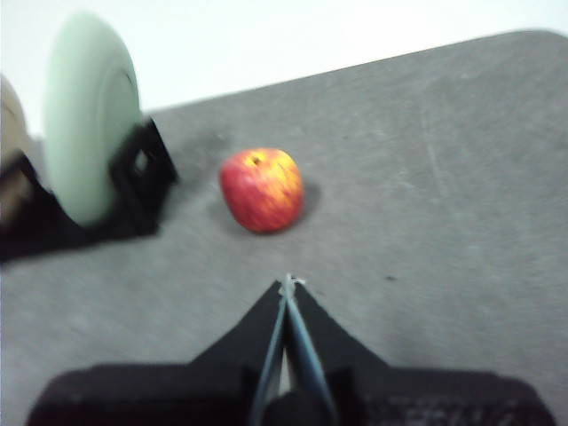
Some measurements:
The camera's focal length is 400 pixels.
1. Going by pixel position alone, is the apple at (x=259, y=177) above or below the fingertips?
above
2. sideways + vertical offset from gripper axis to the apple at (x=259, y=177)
left: 27 mm; down: 22 mm
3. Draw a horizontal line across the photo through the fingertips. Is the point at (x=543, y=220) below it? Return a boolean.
false
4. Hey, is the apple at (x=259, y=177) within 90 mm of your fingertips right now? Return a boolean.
false
